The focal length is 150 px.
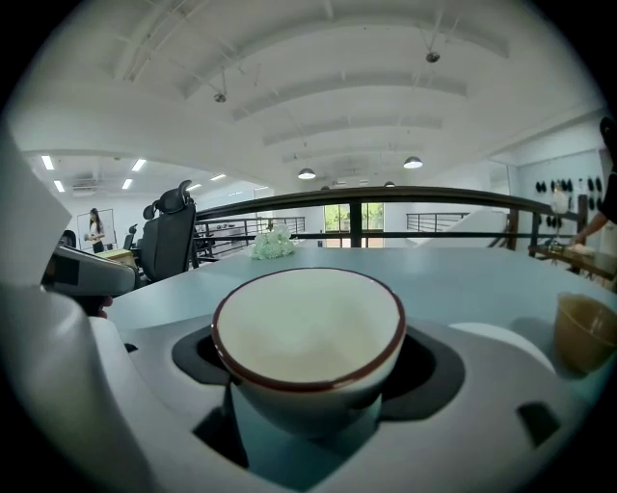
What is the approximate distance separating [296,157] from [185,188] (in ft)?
17.159

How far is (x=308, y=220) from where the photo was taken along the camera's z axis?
8015mm

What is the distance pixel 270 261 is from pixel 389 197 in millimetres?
598

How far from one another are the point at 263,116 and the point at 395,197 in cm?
421.4

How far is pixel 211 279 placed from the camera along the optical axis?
12.52 inches

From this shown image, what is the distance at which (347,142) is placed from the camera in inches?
163.98

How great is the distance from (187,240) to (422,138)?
5844 millimetres

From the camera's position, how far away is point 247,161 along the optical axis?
3.729m

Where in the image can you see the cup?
(308,328)

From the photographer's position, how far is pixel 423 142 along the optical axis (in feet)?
11.269

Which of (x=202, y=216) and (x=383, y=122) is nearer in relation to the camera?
(x=202, y=216)

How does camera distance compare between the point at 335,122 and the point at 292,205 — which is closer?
the point at 292,205

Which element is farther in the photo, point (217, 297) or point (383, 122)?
point (383, 122)

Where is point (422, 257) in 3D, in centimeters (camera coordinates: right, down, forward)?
(35.6, 4.6, 39.2)

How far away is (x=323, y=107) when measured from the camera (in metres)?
2.834

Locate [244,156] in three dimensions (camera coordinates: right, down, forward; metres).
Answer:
(-1.857, -2.463, 3.589)

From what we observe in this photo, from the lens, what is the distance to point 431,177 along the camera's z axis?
12.995 ft

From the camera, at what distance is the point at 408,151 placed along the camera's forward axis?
4099mm
